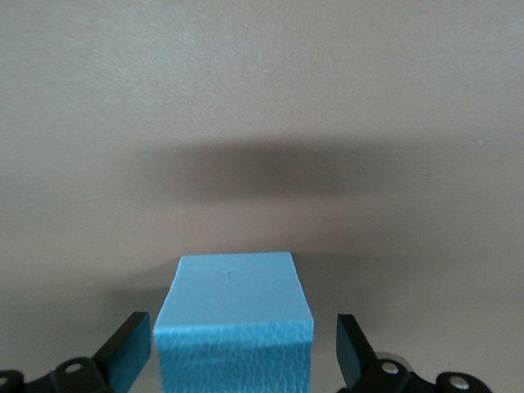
finger-to-blue block at [233, 329] gap	0.049 m
